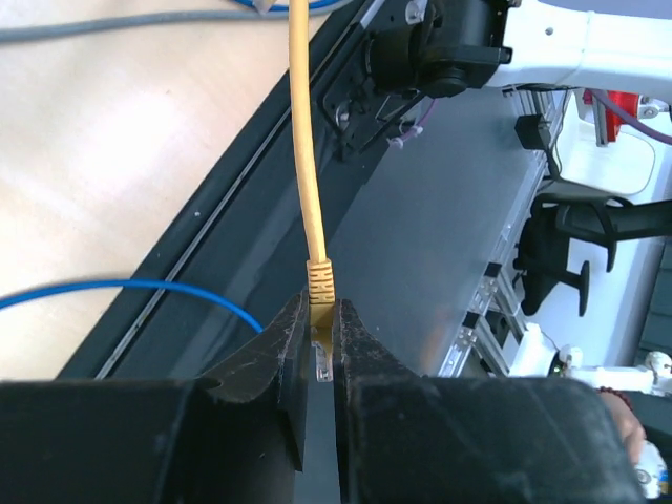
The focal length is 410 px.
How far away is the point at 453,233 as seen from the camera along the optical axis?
0.672m

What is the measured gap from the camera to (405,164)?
1.771 feet

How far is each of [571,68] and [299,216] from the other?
0.277 metres

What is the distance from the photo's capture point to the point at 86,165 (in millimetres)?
273

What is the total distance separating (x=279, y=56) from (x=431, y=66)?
136 millimetres

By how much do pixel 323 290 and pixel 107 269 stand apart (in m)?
0.223

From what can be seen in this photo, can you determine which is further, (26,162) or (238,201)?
(238,201)

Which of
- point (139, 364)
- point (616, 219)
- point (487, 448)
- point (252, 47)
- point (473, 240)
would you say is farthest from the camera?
point (616, 219)

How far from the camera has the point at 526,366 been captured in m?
0.922

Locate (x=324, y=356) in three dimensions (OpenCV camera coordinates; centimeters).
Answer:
(-0.5, 3.3, 13.9)

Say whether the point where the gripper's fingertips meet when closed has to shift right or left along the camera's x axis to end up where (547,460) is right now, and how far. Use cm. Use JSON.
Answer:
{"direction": "right", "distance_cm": 2.1}

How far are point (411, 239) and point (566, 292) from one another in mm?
1988

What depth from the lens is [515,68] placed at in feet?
1.143

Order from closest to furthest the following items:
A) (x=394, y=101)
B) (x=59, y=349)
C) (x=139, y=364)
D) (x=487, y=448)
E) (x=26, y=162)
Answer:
(x=487, y=448) < (x=26, y=162) < (x=59, y=349) < (x=139, y=364) < (x=394, y=101)

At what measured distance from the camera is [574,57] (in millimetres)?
341

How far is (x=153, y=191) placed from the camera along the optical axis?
30.8 centimetres

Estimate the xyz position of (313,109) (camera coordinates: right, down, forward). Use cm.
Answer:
(-2.5, -14.7, 40.7)

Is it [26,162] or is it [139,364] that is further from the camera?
[139,364]

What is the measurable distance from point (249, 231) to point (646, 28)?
374mm

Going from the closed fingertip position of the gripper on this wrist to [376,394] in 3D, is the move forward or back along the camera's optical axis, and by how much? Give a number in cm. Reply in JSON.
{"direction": "back", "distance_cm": 11.7}

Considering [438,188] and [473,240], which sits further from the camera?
[473,240]

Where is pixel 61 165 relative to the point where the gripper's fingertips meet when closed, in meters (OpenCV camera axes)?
(-0.173, -0.076, 0.113)

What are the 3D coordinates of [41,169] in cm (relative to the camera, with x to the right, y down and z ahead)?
(-18.7, -5.5, 25.5)

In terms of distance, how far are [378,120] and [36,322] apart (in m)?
0.377

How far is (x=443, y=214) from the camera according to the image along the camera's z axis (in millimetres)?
637

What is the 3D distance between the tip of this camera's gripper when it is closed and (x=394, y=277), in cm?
42.4

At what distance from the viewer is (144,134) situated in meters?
0.297
